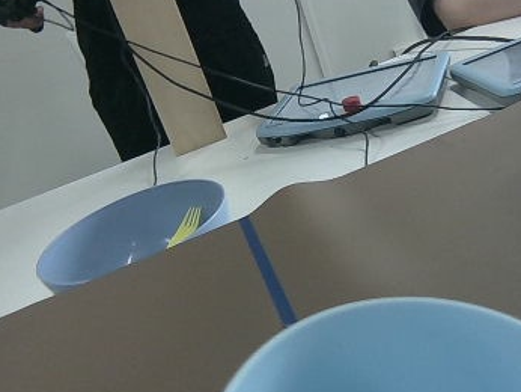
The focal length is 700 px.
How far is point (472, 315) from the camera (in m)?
0.179
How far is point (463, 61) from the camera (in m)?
1.119
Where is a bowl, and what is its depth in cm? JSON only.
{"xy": [131, 229], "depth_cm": 78.2}
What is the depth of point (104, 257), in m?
0.758
